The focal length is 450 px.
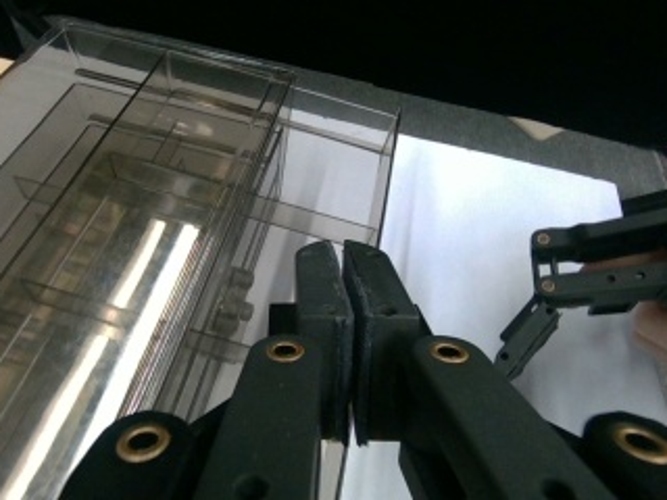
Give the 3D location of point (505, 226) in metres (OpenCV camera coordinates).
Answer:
(0.127, -0.018, 0.347)

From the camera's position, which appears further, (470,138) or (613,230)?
(470,138)

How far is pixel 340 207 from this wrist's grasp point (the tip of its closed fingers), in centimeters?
21.8

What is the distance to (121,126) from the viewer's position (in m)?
0.21

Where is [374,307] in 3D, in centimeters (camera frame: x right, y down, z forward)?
(0.7, 1.0, 8.3)

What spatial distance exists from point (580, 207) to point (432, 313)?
169mm

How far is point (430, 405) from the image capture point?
0.07m

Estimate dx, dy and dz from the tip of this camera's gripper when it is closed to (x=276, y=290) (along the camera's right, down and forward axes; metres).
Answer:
(-0.037, 0.018, 0.167)

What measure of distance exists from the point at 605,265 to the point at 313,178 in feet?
0.65

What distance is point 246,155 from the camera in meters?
0.20

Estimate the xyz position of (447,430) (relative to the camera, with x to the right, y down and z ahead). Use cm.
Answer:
(1.5, 2.4, 6.1)

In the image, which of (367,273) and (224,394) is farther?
(224,394)

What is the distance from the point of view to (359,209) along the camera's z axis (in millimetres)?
331

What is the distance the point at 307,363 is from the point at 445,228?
0.28m

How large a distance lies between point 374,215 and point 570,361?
6.72 inches

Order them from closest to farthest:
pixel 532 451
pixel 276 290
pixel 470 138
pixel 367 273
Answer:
pixel 532 451, pixel 367 273, pixel 276 290, pixel 470 138

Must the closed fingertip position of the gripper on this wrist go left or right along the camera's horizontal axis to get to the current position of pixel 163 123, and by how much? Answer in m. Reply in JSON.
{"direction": "left", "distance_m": 0.087}

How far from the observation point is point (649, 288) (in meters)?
0.19

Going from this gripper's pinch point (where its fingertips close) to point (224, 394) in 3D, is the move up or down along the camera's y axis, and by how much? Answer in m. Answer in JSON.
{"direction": "down", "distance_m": 0.071}

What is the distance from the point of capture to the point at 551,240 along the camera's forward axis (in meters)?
0.21

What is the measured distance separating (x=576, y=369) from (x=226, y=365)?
0.705 feet

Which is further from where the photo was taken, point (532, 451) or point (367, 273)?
point (367, 273)

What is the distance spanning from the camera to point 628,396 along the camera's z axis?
0.29 meters

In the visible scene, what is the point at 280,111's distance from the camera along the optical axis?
0.739 ft

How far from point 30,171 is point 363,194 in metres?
0.21

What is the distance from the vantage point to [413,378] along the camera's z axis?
7.3 cm

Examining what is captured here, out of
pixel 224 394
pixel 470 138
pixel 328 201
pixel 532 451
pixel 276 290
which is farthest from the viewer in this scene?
pixel 470 138
